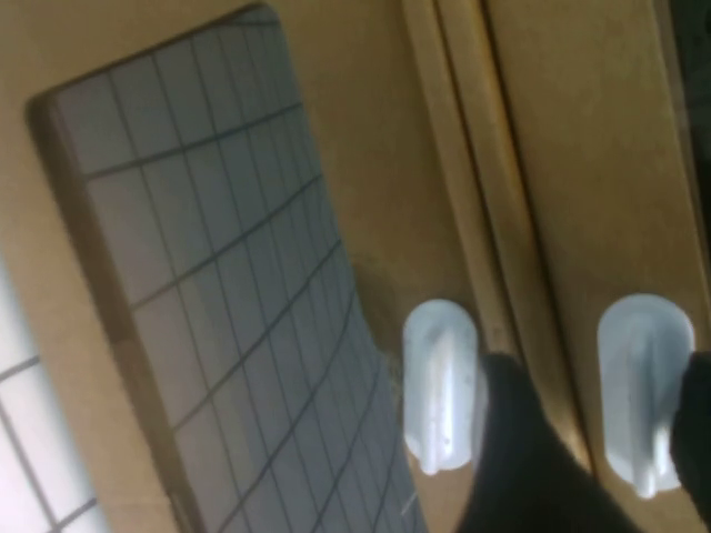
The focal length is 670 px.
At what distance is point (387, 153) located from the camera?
128 millimetres

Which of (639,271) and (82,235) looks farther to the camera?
(82,235)

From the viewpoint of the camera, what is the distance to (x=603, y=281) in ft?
0.405

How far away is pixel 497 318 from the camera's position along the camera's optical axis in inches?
5.26

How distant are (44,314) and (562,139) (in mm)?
141

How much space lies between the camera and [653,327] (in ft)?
0.387

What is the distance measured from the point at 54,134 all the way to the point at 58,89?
0.038 feet

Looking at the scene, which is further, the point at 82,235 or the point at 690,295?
the point at 82,235

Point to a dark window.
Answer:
(211, 277)

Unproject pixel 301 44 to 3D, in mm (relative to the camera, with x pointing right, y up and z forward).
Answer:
(-8, 43, 126)

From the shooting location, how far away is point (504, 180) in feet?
0.403

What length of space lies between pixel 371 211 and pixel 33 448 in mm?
139

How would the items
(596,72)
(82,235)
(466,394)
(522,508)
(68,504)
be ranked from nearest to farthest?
(522,508), (596,72), (466,394), (82,235), (68,504)

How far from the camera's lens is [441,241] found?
13.2cm

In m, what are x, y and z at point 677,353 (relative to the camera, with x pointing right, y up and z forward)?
(0.057, -0.014, 0.118)

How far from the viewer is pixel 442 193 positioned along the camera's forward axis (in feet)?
0.421

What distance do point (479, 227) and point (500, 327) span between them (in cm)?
2.1

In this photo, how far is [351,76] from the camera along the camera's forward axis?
4.93 inches
